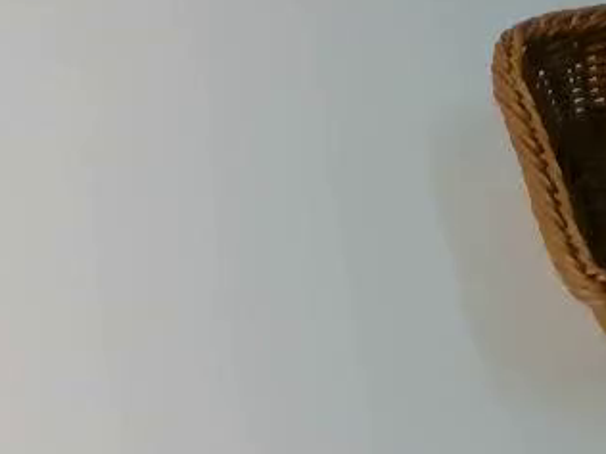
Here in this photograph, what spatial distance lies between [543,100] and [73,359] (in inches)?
10.25

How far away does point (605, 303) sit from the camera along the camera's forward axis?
46.3 cm

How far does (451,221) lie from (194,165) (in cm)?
14.5

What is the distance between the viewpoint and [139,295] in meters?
0.569

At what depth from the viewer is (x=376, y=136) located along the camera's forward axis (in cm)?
63.4

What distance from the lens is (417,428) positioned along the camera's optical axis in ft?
1.607

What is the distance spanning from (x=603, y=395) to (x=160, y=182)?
0.862 feet

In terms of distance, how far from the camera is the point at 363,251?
22.48 inches

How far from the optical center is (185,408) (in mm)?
515

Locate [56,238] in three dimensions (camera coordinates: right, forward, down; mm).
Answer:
(-122, 606, 6)

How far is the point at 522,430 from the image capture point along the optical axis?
1.578 feet

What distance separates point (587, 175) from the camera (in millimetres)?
586

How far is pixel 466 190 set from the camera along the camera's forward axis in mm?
594

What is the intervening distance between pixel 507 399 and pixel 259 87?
0.866ft

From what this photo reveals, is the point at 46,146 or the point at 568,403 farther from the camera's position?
the point at 46,146

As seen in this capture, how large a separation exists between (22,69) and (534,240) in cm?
32.9

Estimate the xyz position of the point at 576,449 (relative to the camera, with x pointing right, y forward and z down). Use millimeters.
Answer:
(112, 470, 91)

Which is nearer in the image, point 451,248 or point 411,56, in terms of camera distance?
point 451,248

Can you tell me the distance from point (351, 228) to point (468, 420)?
13.4 cm

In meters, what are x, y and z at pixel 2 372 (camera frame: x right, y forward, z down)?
(-0.133, 0.544, 0.066)

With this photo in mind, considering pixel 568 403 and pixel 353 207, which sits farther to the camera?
pixel 353 207
